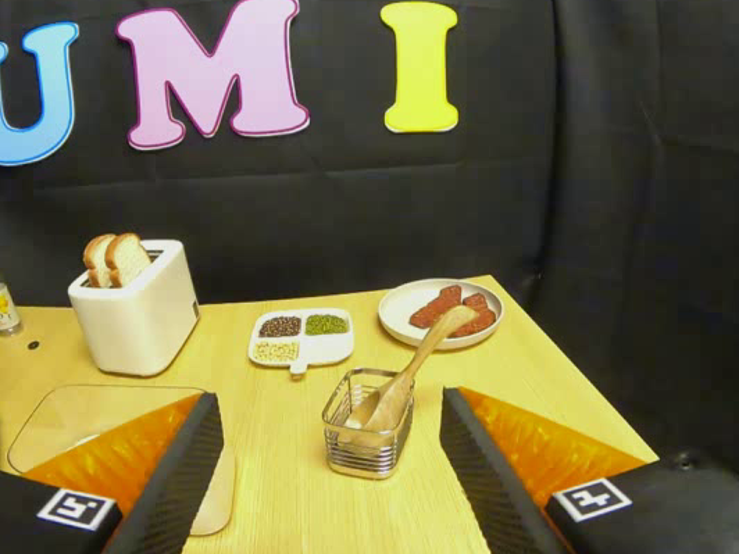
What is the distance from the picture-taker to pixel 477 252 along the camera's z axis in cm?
106.1

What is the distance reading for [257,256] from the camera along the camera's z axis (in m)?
0.905

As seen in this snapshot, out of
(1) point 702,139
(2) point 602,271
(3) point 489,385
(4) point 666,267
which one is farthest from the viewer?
(2) point 602,271

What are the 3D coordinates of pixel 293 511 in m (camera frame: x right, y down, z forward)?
(-0.067, 0.276, 0.390)

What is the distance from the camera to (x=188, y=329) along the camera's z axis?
71.4 centimetres

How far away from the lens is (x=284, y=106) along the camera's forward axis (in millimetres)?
781

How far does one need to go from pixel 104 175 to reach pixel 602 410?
3.116ft

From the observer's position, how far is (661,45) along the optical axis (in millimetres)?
680

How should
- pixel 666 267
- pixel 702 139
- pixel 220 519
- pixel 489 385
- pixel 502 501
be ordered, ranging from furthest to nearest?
pixel 666 267
pixel 702 139
pixel 489 385
pixel 220 519
pixel 502 501

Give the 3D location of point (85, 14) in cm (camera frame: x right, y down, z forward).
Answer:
(-54.9, -55.3, 57.8)

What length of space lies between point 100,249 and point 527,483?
0.635 metres

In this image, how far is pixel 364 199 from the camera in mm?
917

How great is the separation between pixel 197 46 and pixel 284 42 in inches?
6.66

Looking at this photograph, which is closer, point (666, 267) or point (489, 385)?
point (489, 385)

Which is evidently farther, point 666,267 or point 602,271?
point 602,271

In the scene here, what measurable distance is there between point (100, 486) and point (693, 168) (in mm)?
1033

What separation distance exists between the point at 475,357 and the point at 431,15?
767 millimetres

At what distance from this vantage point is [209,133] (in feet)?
2.500

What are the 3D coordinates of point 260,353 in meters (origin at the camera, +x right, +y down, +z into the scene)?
(-0.163, 0.137, 0.658)

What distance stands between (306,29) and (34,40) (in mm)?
573

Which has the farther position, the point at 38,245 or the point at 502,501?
the point at 38,245

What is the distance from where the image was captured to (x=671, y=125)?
73.8 cm

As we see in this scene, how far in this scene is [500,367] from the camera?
608 millimetres
